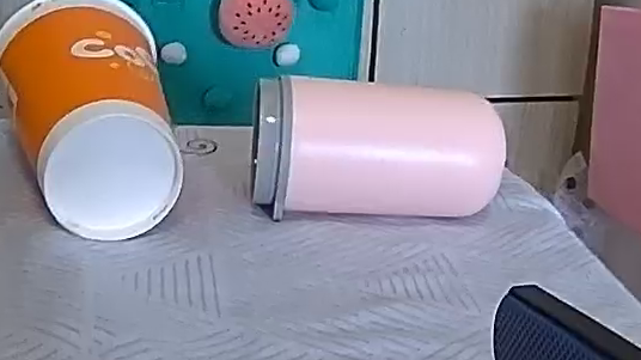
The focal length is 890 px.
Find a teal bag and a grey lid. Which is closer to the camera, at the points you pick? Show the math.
Teal bag: pixel (229, 29), depth: about 92.1 cm
Grey lid: pixel (272, 146), depth: about 38.5 cm
Compare the depths: 38.5 < 92.1
Answer: grey lid
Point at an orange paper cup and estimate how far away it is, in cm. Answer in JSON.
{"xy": [91, 117], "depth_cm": 35.5}
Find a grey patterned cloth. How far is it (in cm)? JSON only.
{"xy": [195, 340], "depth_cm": 29.9}
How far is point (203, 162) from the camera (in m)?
0.464
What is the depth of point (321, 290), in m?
0.340
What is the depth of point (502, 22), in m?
1.207
